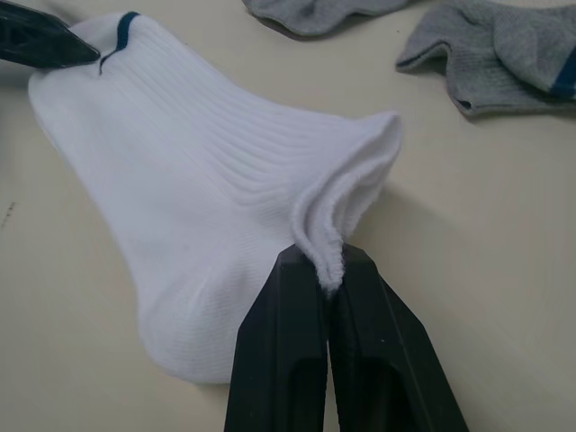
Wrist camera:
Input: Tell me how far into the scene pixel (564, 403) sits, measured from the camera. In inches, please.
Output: Somewhere near 3.7 inches.
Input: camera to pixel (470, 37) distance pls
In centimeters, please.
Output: Approximately 17.7 centimeters.
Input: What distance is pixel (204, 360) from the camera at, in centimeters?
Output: Depth: 9.9 centimeters.
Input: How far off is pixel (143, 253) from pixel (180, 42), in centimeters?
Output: ~13.0 centimeters
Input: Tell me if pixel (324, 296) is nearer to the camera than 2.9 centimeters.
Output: no
